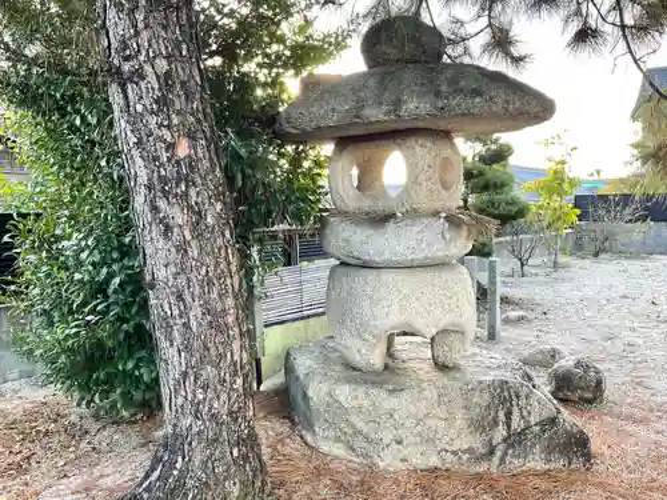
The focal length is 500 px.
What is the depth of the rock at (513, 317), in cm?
728.9
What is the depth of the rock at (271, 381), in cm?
426.8
